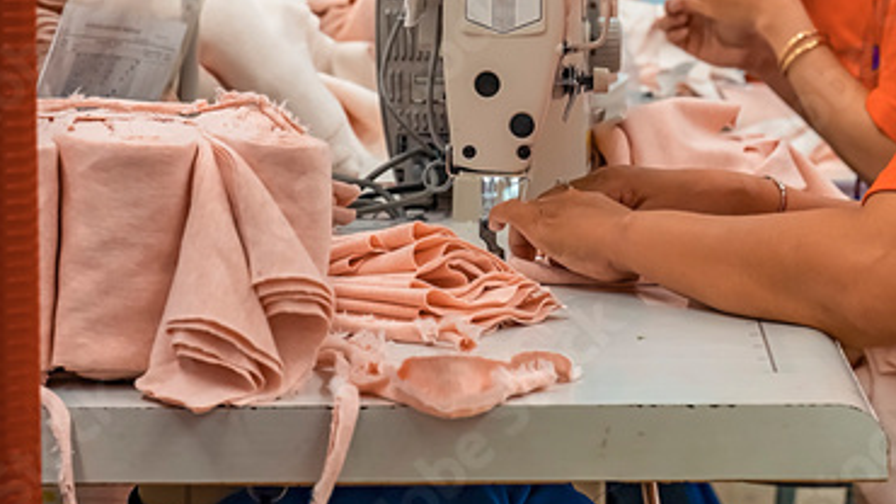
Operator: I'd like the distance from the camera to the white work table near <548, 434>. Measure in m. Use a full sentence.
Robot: The photo places the white work table near <548, 434> at a depth of 1.44 m.
